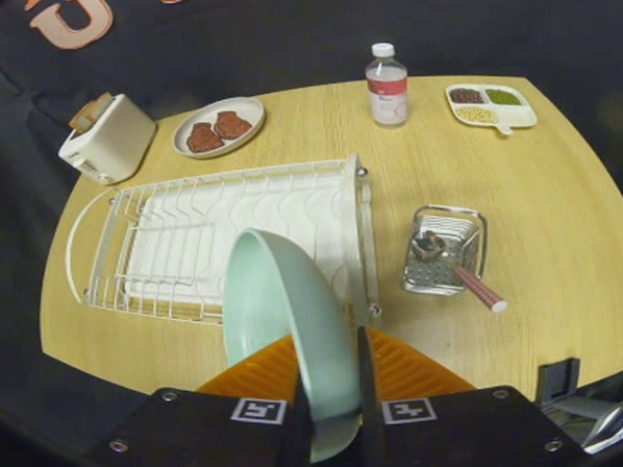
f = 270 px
### Which is nearer to us in this shot, the white divided dish near (490, 106) or the small metal basket near (443, 251)?
It's the small metal basket.

### How far is pixel (356, 73) from me, looking through this camera (cm)?
It's 55.2 cm away.

### Which is further into the scene, the wooden table near (551, 232) or the white toaster near (107, 137)?
My answer is the white toaster.

### camera to the white cap near (384, 50) distance pls
Measure in cm.
Close to 33.7 cm.

